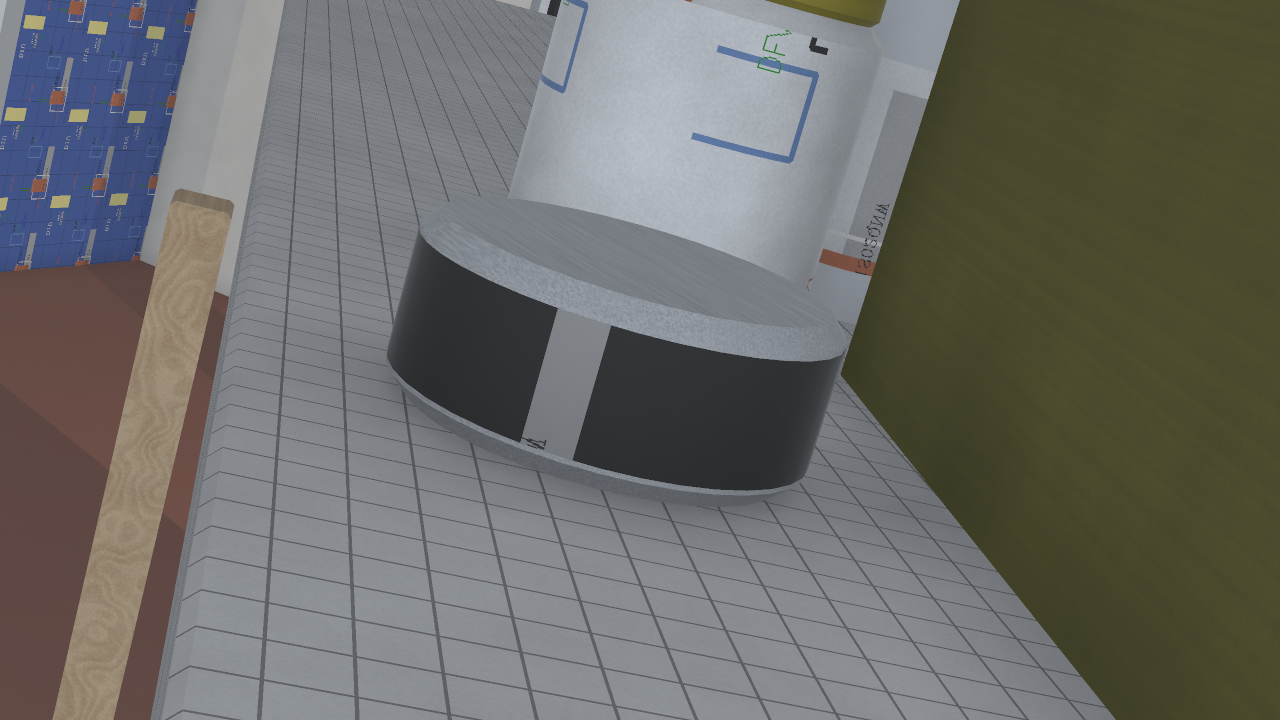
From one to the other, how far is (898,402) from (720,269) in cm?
7.7

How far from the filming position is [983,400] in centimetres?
38.1

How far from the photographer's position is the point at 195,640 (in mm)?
229

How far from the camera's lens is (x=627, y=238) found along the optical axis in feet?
1.24

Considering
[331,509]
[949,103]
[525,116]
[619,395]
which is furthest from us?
[525,116]

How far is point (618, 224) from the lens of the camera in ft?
1.28

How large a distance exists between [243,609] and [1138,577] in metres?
0.14

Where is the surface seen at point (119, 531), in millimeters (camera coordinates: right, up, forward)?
(-440, -145, 1590)

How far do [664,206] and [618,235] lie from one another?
0.08m

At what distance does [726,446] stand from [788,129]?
14.7 cm

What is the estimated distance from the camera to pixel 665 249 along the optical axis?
379 millimetres

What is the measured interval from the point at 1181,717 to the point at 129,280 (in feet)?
11.73

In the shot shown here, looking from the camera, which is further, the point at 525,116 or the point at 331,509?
the point at 525,116

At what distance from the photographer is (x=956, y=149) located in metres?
0.43

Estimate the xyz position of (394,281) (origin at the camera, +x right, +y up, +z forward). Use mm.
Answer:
(-58, 18, 442)

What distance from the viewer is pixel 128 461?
1.57 m

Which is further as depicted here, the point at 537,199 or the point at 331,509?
the point at 537,199

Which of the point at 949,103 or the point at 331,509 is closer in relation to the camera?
the point at 331,509

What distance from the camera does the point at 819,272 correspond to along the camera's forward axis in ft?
1.81

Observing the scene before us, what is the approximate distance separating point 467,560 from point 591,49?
211 millimetres

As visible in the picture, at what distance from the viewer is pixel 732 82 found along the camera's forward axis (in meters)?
0.45

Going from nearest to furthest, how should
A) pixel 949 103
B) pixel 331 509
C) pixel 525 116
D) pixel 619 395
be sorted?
1. pixel 331 509
2. pixel 619 395
3. pixel 949 103
4. pixel 525 116

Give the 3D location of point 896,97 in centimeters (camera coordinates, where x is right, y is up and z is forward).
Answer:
(7.3, 7.5, 53.8)
